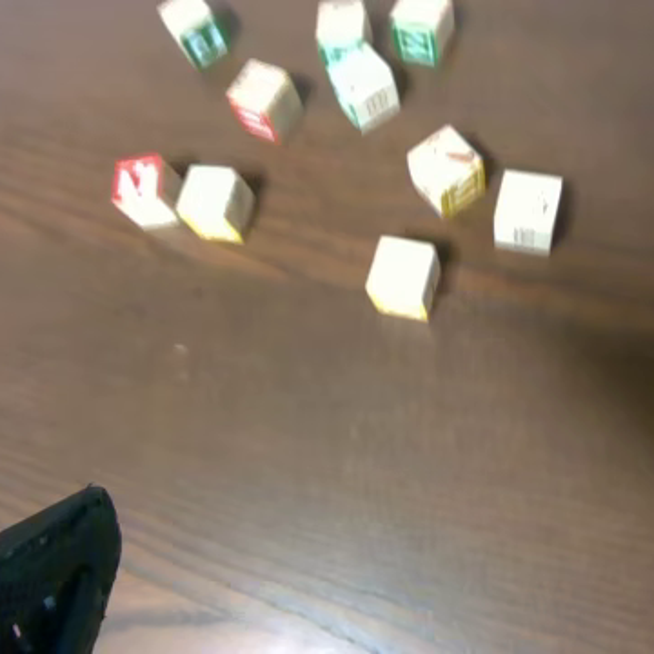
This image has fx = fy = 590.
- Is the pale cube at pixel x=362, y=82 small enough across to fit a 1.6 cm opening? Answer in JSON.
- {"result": false}
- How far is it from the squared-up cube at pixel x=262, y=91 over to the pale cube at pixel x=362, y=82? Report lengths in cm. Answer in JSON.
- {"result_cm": 6.2}
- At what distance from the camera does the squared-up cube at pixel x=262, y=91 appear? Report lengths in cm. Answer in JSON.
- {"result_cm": 35.5}
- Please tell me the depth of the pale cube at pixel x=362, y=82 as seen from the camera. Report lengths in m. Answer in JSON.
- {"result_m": 0.345}
